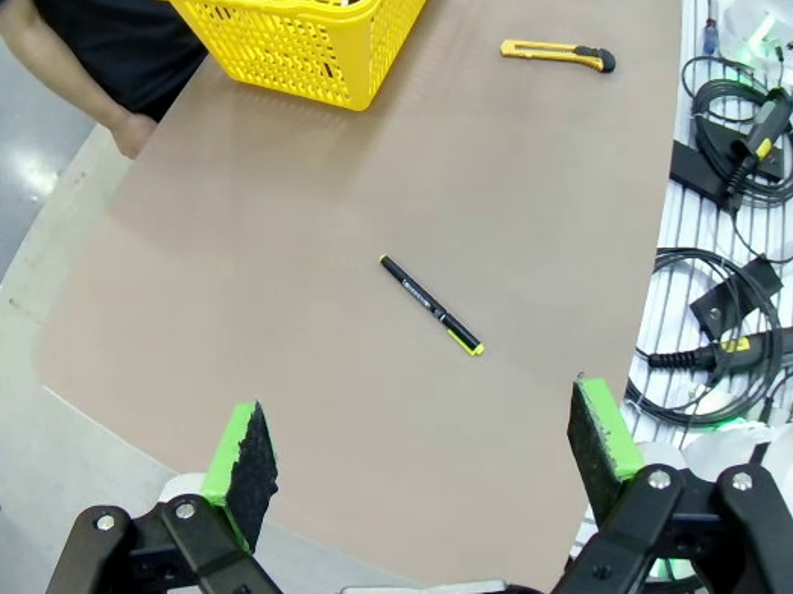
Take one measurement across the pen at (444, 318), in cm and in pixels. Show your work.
Actual size ≈ 13.4 cm
Edge pixels: (383, 256), (480, 354)
Apparent size = √((480 - 383)² + (354 - 256)²) = 138 px
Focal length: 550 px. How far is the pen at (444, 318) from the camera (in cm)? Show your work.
Distance from the camera = focal length · actual size / apparent size = 550 · 13.4 / 138 = 53.4 cm
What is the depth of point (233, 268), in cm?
55.2
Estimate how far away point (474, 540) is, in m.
0.424
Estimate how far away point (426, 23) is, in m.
0.678
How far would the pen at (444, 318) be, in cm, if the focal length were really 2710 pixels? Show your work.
Distance from the camera = focal length · actual size / apparent size = 2710 · 13.4 / 138 = 263.1 cm
